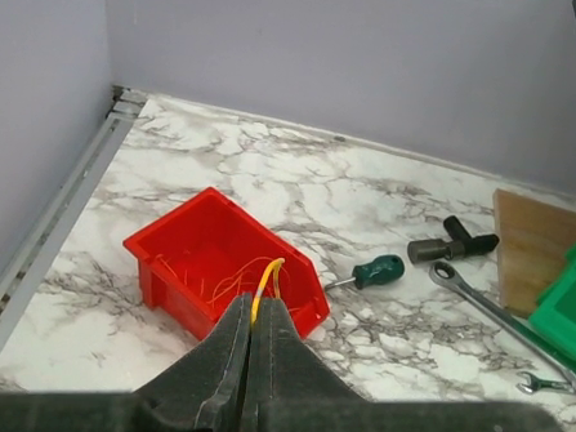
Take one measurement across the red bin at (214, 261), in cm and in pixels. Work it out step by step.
Physical size ≈ 12.9 cm
Edges: (187, 329), (264, 226)
Size in the image = sqrt((264 - 187)^2 + (329 - 226)^2) = 129 px
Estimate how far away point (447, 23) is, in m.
0.640
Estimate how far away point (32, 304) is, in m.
0.503
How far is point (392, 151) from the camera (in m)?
0.778
